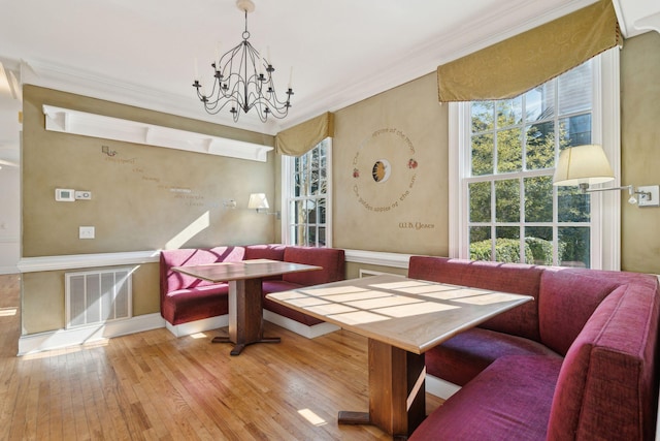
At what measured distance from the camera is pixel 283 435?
1814mm

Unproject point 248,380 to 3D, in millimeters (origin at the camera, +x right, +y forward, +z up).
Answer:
(-638, 2428, -1244)

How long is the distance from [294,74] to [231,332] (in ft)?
9.09

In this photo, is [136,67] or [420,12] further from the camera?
[136,67]

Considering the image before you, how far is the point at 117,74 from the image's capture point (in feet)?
10.9

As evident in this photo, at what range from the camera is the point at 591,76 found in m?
2.12

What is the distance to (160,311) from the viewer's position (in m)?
3.73

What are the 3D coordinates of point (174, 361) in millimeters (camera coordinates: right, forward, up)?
(-1379, 2771, -1255)

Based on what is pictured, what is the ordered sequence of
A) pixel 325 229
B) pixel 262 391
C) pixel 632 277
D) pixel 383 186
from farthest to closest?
1. pixel 325 229
2. pixel 383 186
3. pixel 262 391
4. pixel 632 277

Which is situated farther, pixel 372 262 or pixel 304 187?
pixel 304 187

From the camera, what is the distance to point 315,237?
438cm

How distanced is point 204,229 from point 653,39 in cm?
449

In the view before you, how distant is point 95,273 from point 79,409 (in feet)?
5.46

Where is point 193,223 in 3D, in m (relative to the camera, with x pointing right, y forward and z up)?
(-1.79, 4.10, -0.04)

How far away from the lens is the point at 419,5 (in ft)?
7.58

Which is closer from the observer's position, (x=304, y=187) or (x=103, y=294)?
(x=103, y=294)

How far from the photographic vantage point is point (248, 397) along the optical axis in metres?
2.20

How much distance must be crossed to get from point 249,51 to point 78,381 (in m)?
3.10

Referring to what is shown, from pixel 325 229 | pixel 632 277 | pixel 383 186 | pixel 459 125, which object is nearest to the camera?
pixel 632 277

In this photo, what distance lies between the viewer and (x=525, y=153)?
2.46 metres

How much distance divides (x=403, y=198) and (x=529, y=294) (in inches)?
56.1

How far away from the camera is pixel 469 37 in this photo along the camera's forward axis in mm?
2602

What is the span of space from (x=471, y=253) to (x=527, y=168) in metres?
0.81
